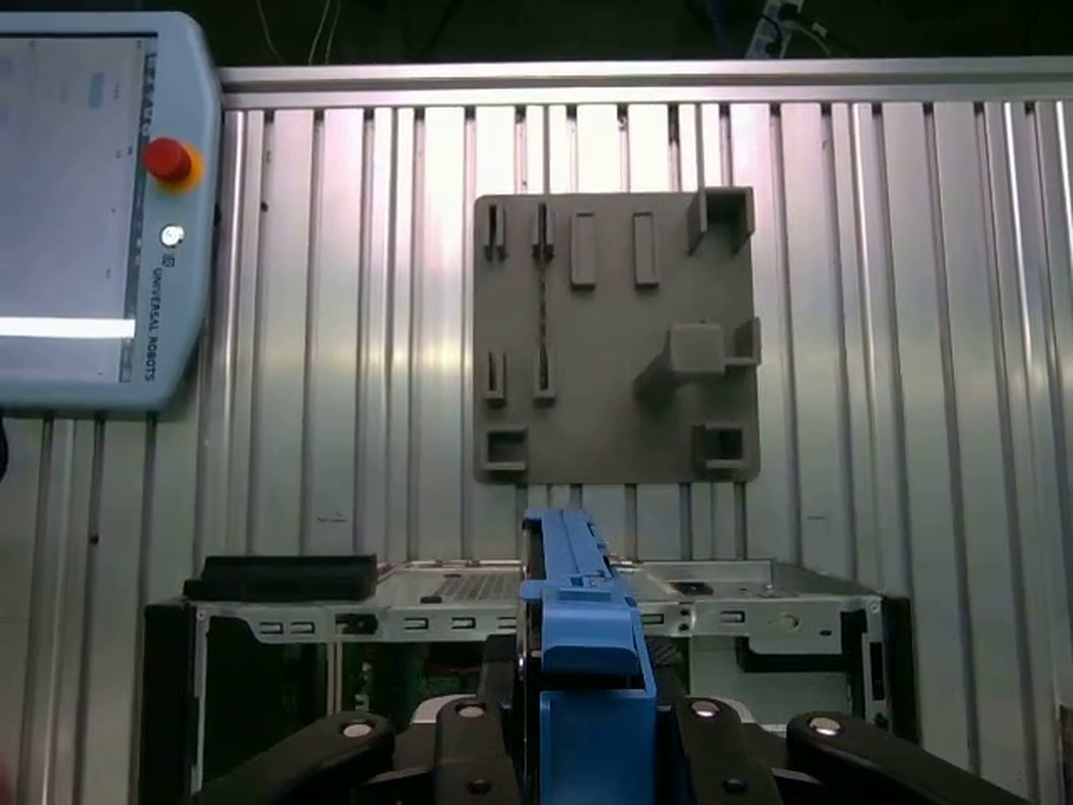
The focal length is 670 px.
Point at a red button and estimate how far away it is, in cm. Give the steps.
Position in the image: (170, 163)
Edge pixels: (145, 161), (191, 161)
Size in pixels = 191 − 145 = 46 px
True size ≈ 3.0 cm
Distance = focal length × true size / size in pixels = 670 × 3.0 / 46 = 43.7 cm
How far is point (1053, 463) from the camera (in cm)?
48.6
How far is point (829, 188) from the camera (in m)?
0.513
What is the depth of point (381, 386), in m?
0.499
